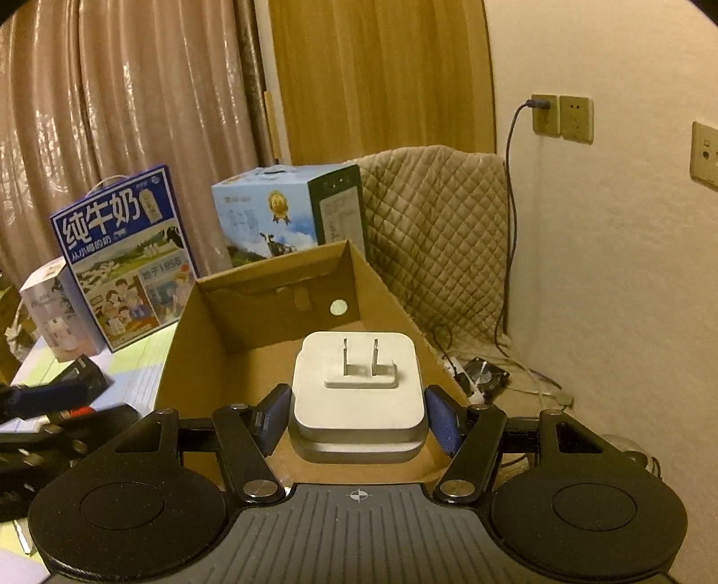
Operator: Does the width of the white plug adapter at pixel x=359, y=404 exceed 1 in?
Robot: Yes.
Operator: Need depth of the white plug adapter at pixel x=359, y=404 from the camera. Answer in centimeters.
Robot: 12.2 cm.
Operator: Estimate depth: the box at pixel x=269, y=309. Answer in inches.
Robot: 17.7 in.
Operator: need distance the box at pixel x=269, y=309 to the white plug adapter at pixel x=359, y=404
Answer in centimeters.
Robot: 35.3 cm.
